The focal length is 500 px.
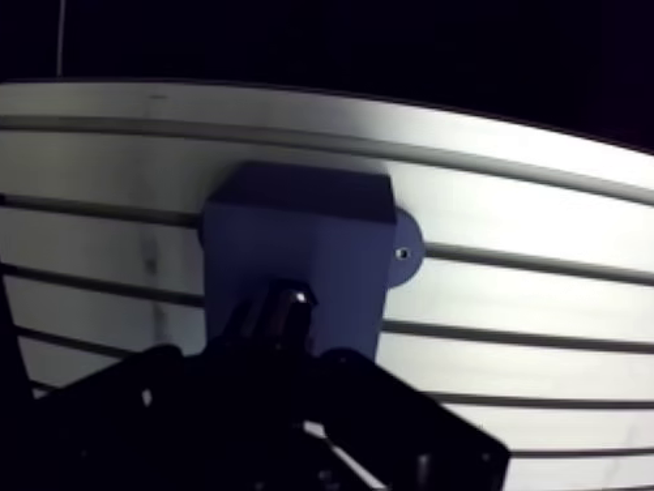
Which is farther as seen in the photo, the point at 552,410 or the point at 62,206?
the point at 552,410

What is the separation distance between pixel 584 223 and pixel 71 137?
29.1cm

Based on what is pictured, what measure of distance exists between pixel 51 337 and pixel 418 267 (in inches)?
10.19

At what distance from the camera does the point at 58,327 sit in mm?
307

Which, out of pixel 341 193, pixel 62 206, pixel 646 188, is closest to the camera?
pixel 341 193

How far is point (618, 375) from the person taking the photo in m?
0.29

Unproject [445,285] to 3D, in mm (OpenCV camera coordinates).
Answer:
(65, 22, 270)

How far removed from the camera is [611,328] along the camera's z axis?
0.27 m

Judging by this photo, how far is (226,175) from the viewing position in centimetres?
25.6

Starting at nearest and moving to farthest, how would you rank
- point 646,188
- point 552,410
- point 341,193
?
point 341,193 → point 646,188 → point 552,410

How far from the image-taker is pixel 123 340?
0.998 feet

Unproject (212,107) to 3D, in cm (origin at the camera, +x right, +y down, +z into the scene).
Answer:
(-5.9, -7.0, 24.3)

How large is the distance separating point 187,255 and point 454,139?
0.16m

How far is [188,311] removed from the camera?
0.29 metres

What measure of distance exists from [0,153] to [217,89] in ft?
0.50

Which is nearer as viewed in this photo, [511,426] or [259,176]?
[259,176]

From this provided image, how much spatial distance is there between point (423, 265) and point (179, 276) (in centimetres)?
13.9

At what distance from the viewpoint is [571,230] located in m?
0.25

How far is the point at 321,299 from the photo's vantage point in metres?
0.20

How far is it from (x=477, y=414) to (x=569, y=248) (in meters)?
0.13

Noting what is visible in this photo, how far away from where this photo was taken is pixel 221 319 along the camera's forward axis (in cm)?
20.8

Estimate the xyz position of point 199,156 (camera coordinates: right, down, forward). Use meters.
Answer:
(-0.067, -0.047, 0.253)

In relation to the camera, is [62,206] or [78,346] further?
[78,346]
